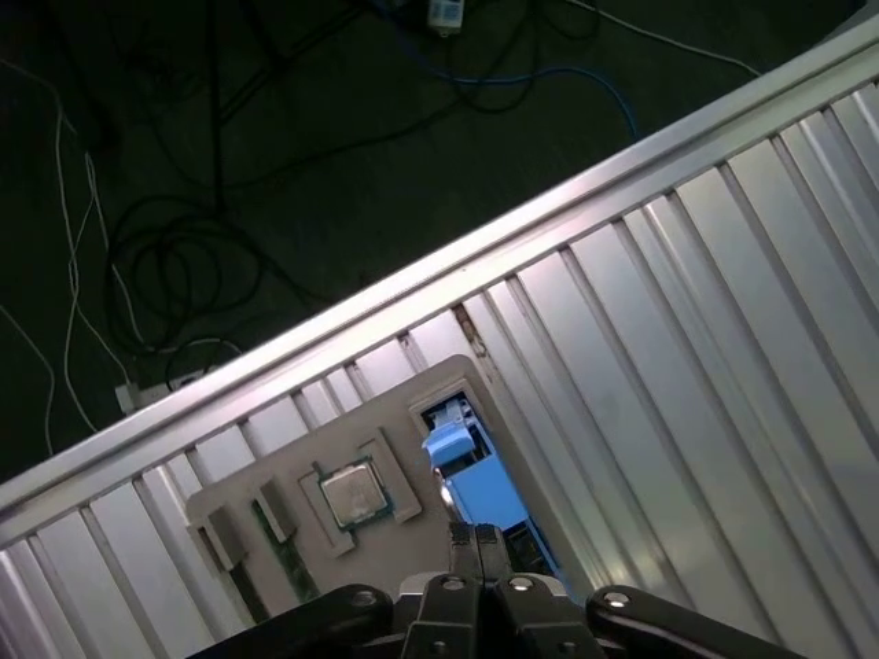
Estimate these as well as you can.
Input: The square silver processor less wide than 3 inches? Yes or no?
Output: yes
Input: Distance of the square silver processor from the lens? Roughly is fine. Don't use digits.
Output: thirteen inches
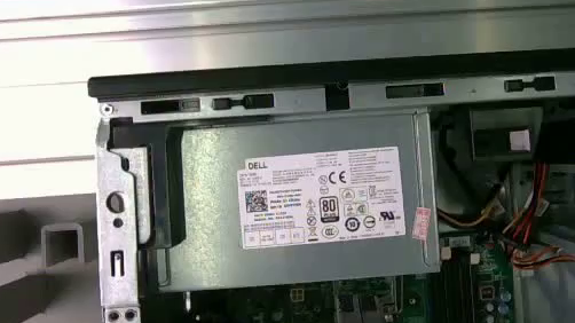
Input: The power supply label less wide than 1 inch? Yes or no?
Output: no
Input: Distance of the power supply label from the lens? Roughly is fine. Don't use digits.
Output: eight inches
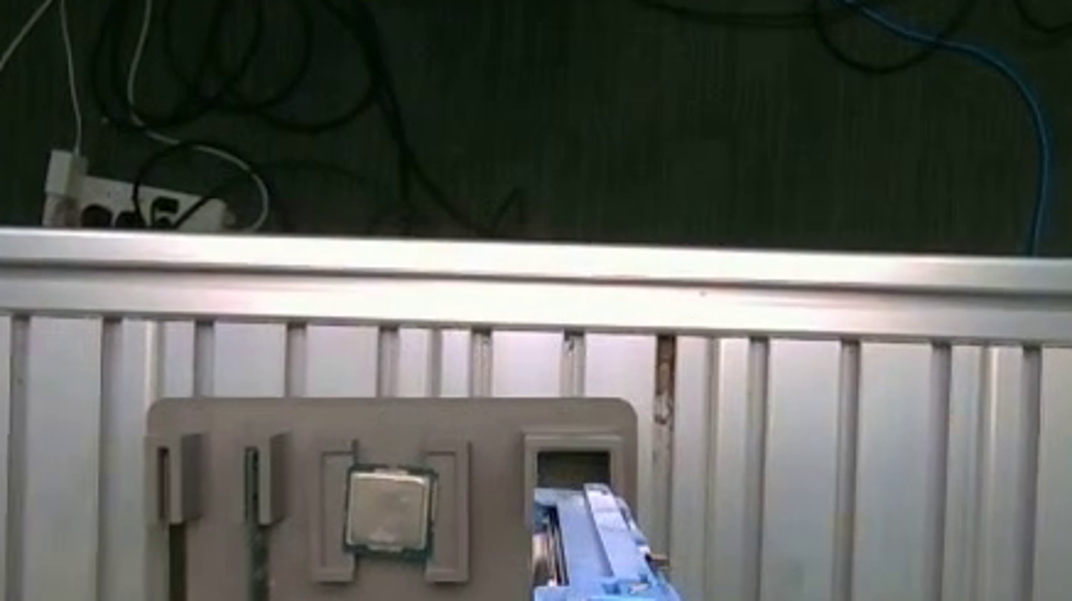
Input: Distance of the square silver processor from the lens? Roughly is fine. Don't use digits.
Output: sixteen inches
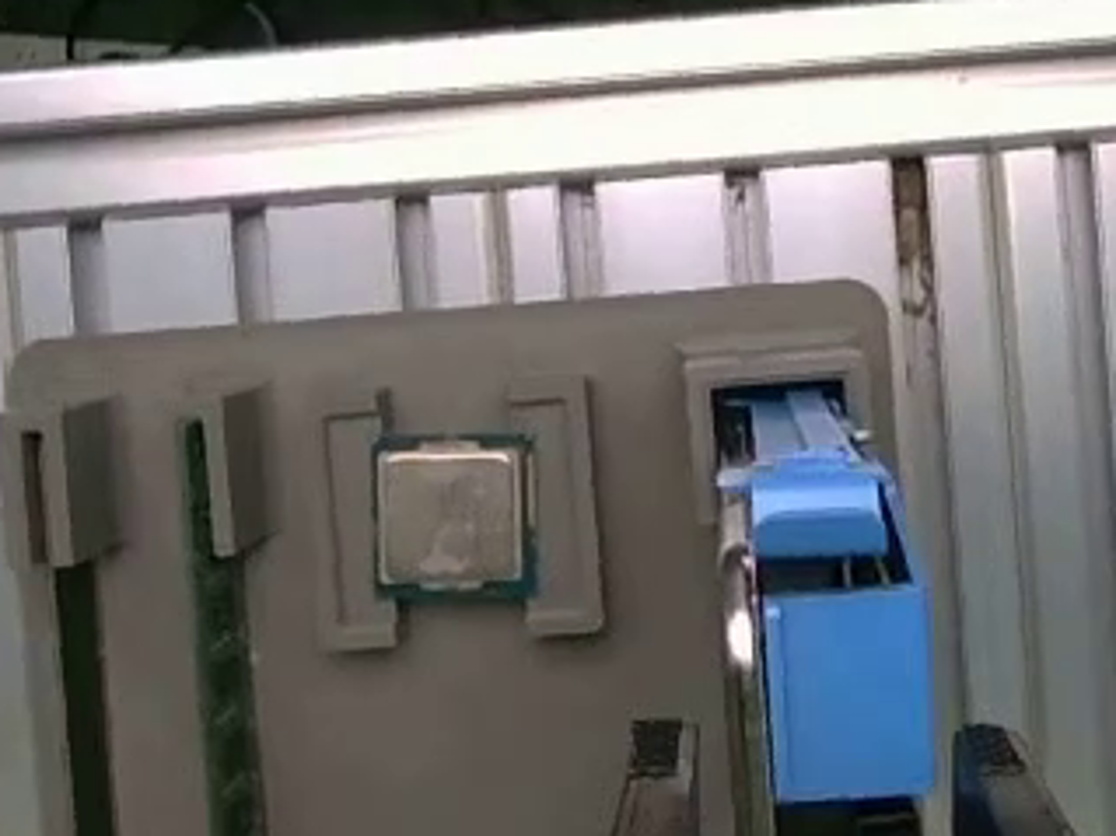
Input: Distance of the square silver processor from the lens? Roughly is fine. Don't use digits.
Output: twelve inches
